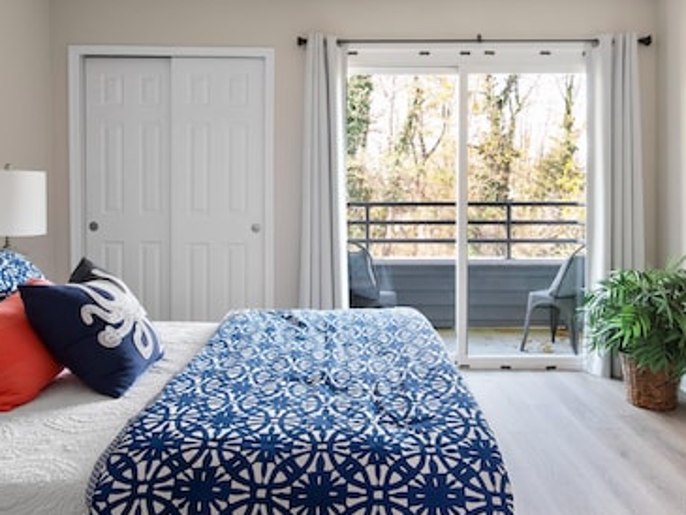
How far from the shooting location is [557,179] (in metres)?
4.19

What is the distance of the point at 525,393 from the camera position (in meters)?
3.74

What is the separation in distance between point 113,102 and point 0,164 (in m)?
0.84

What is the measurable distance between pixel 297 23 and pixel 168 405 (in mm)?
3083

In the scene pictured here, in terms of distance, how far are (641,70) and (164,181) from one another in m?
3.25

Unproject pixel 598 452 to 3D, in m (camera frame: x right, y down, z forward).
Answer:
(1.18, 0.89, 2.91)

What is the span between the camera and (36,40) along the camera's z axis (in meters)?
3.87

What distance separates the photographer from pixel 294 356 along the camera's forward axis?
7.07 feet

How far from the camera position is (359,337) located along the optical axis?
2.41 meters

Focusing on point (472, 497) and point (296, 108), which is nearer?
point (472, 497)

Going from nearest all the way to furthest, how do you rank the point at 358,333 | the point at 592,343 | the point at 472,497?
the point at 472,497 → the point at 358,333 → the point at 592,343

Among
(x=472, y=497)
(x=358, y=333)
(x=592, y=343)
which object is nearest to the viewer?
(x=472, y=497)

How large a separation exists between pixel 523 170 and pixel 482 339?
1206 mm

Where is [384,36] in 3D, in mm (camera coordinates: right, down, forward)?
(273, -1460, 4004)

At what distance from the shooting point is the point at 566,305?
4246 mm

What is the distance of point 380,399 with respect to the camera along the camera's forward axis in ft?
5.59

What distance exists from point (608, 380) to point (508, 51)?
2235 mm

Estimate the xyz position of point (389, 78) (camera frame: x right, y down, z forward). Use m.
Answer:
(0.32, -1.23, 4.15)

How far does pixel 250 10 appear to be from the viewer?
158 inches

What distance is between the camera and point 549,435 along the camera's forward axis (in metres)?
3.12

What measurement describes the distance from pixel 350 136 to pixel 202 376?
2.63 metres

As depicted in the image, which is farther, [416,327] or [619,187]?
[619,187]

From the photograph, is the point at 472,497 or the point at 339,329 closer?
the point at 472,497
